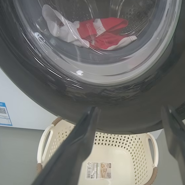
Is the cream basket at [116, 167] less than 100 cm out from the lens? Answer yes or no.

yes

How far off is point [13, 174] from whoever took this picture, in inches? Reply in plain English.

Point [13, 174] appears at a camera distance of 18.4 in.

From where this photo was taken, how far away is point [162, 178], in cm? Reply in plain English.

Relative to the camera, point [162, 178] sits at a depth of 49.2 cm.

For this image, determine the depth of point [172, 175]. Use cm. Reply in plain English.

From the viewpoint of this photo, point [172, 175] is 50.1 cm away.

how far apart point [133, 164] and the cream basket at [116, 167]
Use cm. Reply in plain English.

The distance separating point [133, 164] and the cream basket at [116, 167] is roughly 5.9 cm.

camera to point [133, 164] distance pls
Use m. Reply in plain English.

Looking through the camera, point [133, 164] is about 0.516 m away.

